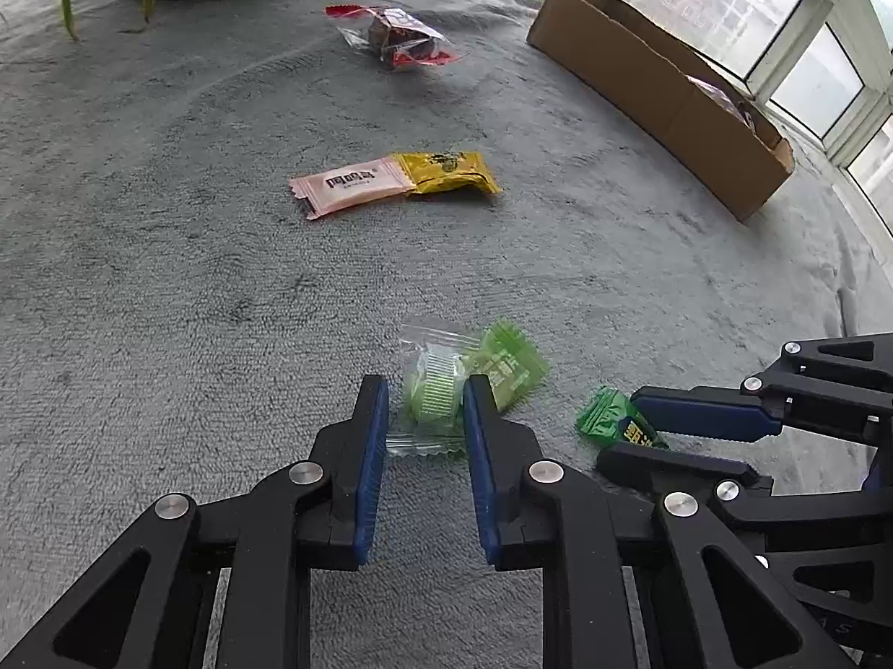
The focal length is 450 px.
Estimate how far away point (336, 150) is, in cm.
18.3
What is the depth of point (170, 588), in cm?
4.4
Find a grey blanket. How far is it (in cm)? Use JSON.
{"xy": [107, 313], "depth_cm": 11.0}
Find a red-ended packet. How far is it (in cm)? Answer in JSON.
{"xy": [399, 40], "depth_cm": 22.4}
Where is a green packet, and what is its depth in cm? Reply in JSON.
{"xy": [507, 356], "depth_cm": 14.3}
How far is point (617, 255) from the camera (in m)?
0.20
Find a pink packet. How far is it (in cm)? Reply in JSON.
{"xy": [335, 190], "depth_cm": 16.3}
